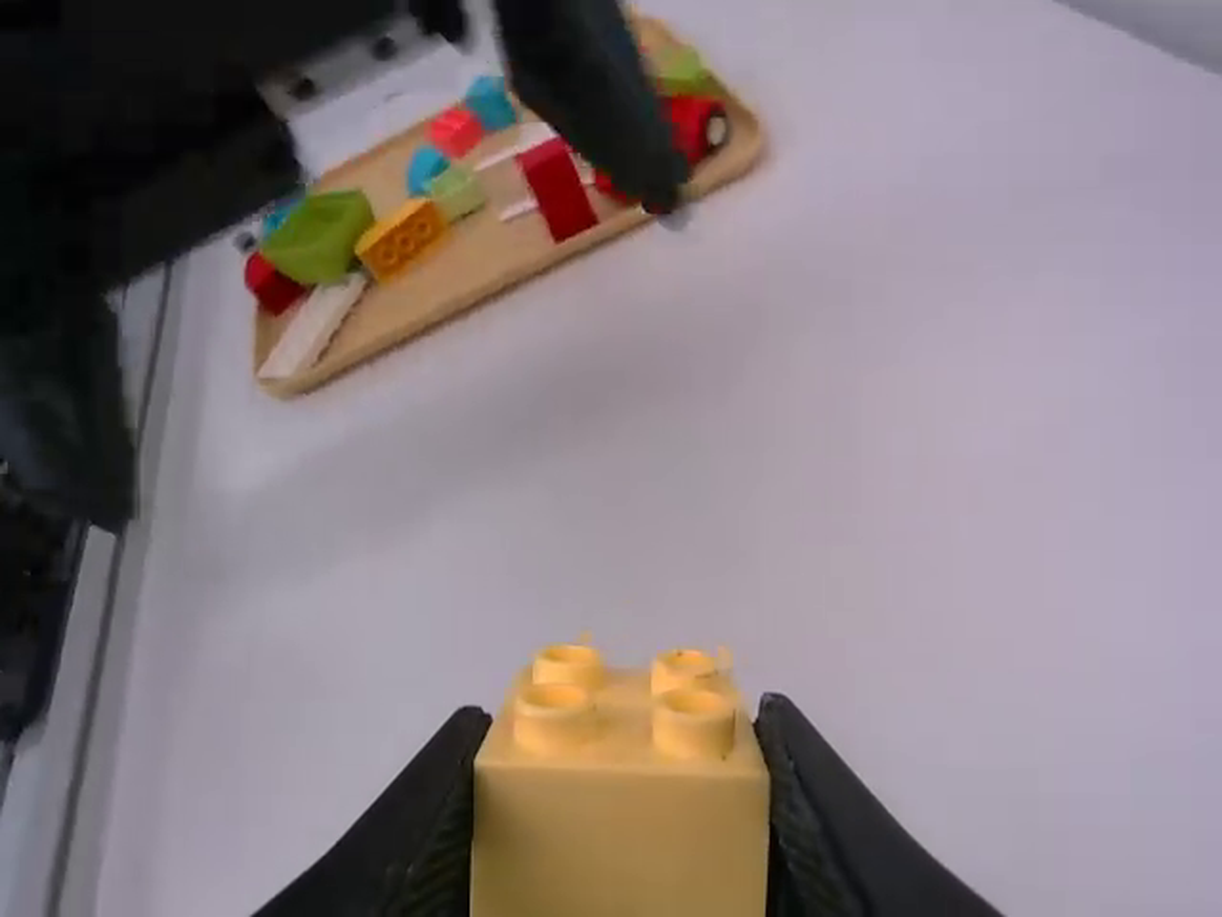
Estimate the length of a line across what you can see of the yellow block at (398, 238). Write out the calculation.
Actual span ≈ 6.4 cm
Endpoints: (366, 264), (436, 208)
Apparent span = √((436 − 366)² + (264 − 208)²) = 90 px
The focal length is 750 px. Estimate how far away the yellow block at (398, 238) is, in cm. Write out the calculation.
Depth = focal length × actual span ÷ apparent span = 750 × 6.4 ÷ 90 = 53.3 cm
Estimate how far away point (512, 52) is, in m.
0.15
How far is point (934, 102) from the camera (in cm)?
45.4
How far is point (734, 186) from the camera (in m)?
0.47
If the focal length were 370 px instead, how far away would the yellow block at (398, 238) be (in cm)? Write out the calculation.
Depth = focal length × actual span ÷ apparent span = 370 × 6.4 ÷ 90 = 26.3 cm
